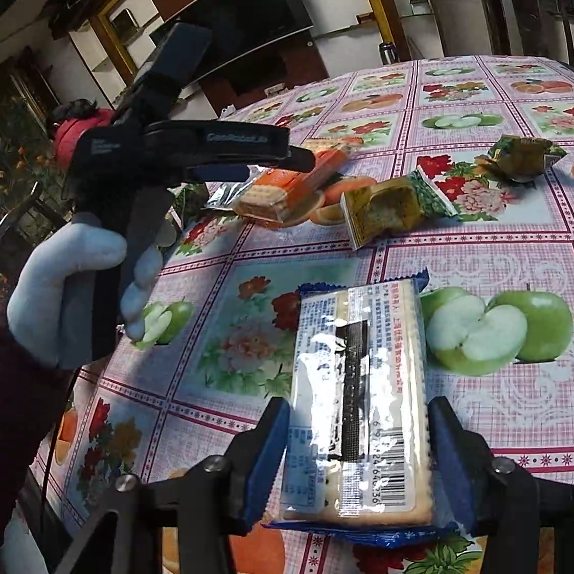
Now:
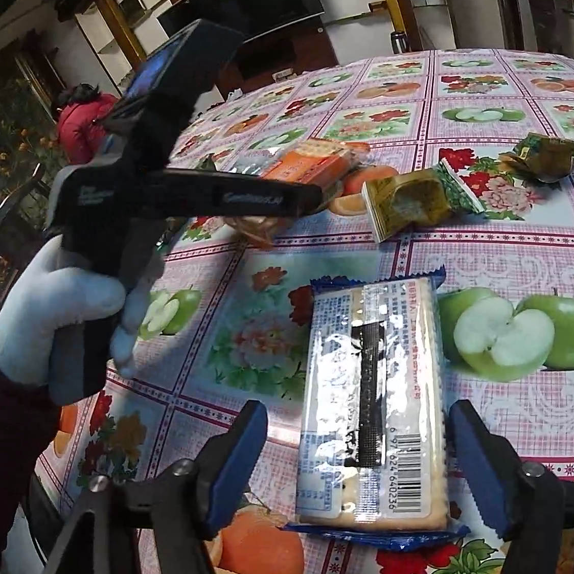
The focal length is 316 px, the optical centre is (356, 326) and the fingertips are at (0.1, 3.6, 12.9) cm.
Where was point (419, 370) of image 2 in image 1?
[402, 365]
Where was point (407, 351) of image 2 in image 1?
[390, 348]
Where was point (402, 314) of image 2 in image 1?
[385, 313]
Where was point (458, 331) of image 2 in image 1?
[430, 330]
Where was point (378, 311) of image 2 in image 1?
[362, 311]
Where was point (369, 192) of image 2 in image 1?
[347, 202]
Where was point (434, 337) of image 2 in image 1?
[416, 333]
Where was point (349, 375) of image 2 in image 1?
[333, 372]
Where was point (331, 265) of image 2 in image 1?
[312, 272]
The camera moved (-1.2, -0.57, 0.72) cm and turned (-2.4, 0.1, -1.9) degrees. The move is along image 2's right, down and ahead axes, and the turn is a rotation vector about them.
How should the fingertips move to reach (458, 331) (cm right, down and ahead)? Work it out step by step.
Same point in image 1: (430, 330)
Lens distortion: small
With the camera's turn undone = (430, 330) rotated by (2.4, -0.1, 1.9) degrees = (429, 319)
Shift in x = 429 - 458 = -29 px
Pixels from centre = 429 - 356 = 73 px
Depth = (focal length × move right - pixels from centre × move ahead) / shift = (316 × (-1.2) - 73 × 0.72) / (-29) = (-379.2 - 52.56) / (-29) = -431.76 / (-29) = 14.9 cm
Right of the camera ≈ 5.0 cm
Down from the camera ≈ 0.3 cm
Offset = (right, down, depth) - fingertips = (5.0, 0.3, 14.9) - (0.1, 3.6, 12.9) = (4.9, -3.3, 2.0) cm
Between the fingers? no
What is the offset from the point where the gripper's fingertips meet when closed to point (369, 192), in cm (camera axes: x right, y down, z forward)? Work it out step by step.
Same point in image 1: (347, 202)
Lens distortion: too large to triangulate
Estimated depth ≈ 19.0 cm
Right of the camera ≈ 0.8 cm
Down from the camera ≈ -8.6 cm
Offset = (right, down, depth) - fingertips = (0.8, -8.6, 19.0) - (0.1, 3.6, 12.9) = (0.7, -12.2, 6.1) cm
Between the fingers? no
